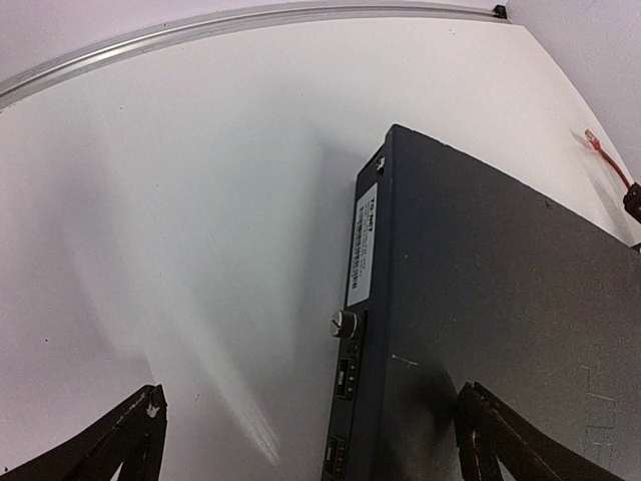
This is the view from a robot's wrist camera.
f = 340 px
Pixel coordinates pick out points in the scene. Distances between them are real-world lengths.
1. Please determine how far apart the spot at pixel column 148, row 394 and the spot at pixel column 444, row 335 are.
About 9.5 cm
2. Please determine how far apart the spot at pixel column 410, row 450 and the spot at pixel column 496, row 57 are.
About 37.6 cm
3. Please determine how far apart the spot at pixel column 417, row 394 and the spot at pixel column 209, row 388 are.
About 7.5 cm
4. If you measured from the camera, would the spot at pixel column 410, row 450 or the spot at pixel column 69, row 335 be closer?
The spot at pixel column 410, row 450
